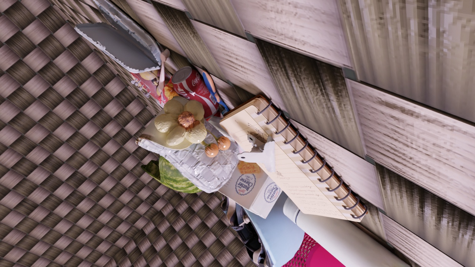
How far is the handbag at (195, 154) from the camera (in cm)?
59.5
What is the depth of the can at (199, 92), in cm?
63.3
